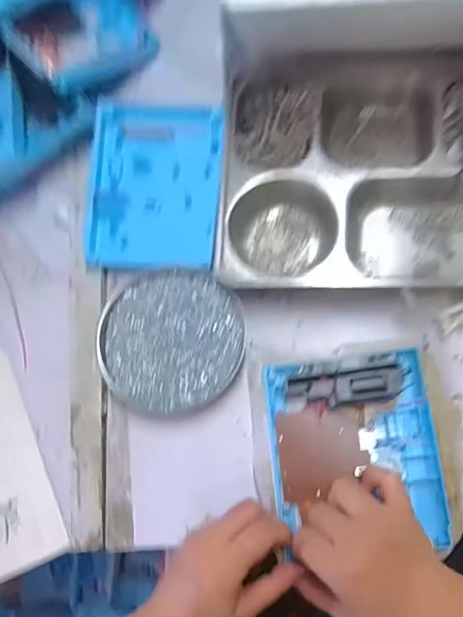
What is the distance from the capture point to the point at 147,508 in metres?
0.403

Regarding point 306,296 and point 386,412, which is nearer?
point 386,412

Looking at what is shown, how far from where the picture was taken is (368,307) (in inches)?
17.04

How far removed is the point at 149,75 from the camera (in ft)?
1.820

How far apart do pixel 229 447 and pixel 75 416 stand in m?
0.151

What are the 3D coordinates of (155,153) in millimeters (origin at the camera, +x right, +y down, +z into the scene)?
(-70, -141, 505)

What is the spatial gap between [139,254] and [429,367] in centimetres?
29.7

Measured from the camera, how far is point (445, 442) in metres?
0.338

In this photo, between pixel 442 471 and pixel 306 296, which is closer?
pixel 442 471

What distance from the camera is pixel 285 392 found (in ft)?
1.224

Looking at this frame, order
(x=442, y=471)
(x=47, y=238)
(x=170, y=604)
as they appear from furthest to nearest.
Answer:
(x=47, y=238)
(x=442, y=471)
(x=170, y=604)

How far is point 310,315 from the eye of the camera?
1.449ft

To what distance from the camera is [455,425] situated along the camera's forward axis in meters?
0.346

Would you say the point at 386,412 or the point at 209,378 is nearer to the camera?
the point at 386,412

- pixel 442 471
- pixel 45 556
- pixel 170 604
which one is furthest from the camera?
pixel 45 556

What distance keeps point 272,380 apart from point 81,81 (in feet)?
1.145

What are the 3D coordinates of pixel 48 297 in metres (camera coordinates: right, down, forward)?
(-0.176, -0.003, 0.486)

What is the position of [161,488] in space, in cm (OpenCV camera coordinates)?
(-6.4, 17.0, 40.9)

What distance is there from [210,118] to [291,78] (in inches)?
3.31

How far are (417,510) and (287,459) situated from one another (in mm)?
112

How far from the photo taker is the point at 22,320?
1.593 ft

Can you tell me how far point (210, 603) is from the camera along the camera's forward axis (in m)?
0.282

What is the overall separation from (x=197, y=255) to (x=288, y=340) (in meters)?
0.120
